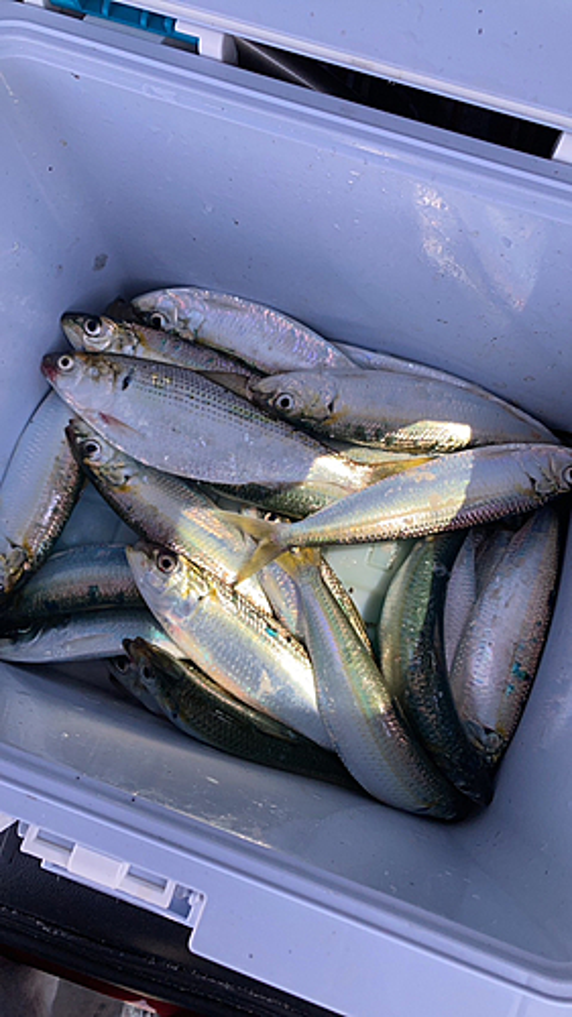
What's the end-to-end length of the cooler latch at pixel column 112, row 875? It's about 8.5 centimetres long.
